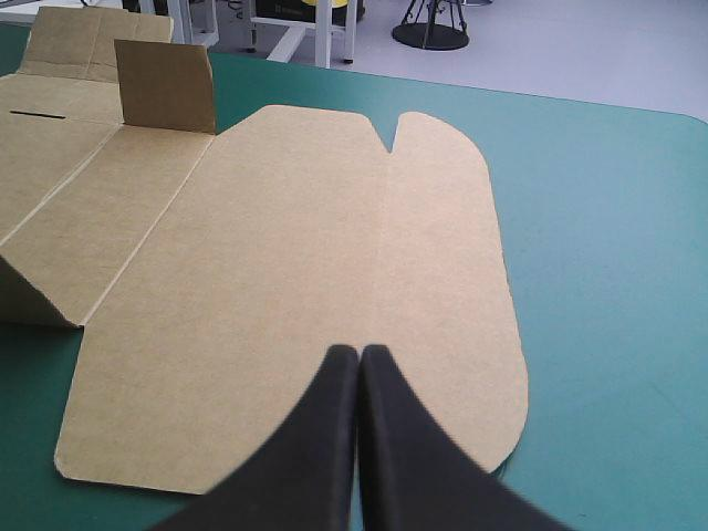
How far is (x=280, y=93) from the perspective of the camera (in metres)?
0.647

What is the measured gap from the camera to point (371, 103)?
0.646 metres

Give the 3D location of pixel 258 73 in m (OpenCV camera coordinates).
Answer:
(-0.119, -0.209, 0.690)

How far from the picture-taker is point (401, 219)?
18.38 inches

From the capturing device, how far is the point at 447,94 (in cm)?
68.8

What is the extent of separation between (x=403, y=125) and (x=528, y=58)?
9.157 feet

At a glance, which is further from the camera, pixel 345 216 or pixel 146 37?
pixel 146 37

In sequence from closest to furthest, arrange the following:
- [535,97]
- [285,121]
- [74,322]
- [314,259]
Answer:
1. [74,322]
2. [314,259]
3. [285,121]
4. [535,97]

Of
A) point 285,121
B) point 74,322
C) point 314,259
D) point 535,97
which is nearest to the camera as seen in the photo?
point 74,322

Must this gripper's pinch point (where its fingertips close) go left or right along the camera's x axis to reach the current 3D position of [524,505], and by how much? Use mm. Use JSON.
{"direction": "right", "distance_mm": 19}

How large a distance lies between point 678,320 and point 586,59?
123.10 inches

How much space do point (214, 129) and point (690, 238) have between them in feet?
1.477

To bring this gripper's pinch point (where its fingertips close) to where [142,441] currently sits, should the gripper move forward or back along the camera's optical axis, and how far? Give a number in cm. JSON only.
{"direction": "forward", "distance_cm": 16.2}

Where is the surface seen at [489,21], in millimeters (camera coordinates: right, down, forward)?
(880, -1406, 3545)

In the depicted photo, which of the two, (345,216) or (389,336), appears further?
(345,216)

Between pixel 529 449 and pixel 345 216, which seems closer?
pixel 529 449

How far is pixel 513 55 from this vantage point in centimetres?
308.6

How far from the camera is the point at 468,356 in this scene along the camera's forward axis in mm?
352

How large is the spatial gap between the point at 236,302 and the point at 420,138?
305 mm

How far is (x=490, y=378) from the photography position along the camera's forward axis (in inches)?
13.35

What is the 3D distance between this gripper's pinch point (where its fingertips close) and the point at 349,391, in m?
0.027

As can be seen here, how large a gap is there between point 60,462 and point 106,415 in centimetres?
3.1

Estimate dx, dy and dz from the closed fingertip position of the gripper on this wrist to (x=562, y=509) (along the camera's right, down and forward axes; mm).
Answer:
(104, 104, 155)

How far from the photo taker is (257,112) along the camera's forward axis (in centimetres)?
59.7

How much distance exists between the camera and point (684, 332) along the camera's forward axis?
0.386 m

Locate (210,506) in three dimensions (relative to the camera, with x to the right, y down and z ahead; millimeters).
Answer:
(-16, 30, 63)

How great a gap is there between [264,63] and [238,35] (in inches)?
87.40
